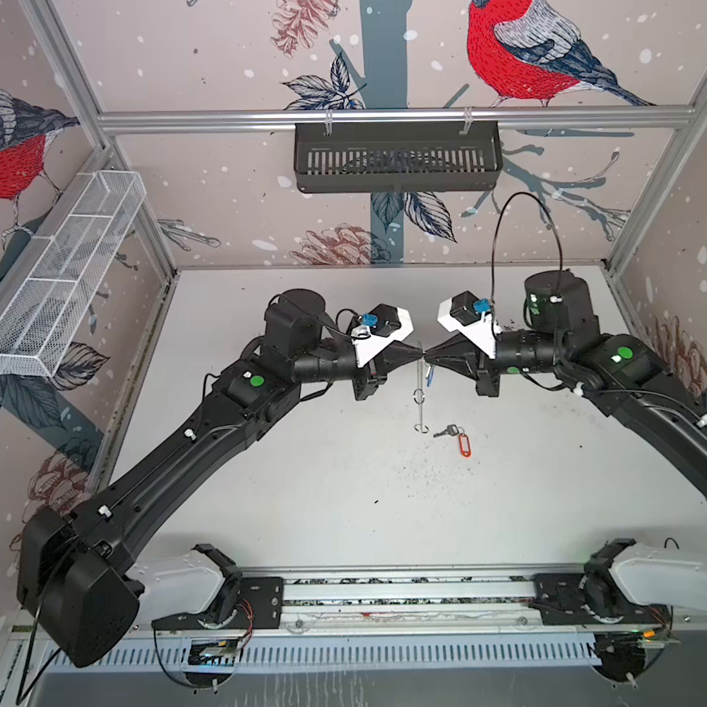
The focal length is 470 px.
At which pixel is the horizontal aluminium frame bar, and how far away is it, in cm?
(559, 119), 97.2 cm
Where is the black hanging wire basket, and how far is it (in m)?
(356, 160), 1.099 m
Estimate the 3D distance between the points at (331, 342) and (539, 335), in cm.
26.5
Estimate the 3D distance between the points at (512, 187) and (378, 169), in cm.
32.1
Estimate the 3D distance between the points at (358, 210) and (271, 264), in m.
0.303
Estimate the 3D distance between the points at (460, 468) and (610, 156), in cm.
75.9
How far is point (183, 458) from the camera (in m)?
0.467
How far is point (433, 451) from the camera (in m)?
0.916
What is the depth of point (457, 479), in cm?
88.2
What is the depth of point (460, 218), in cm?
119.1
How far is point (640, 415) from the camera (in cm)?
48.4
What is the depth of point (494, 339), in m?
0.620
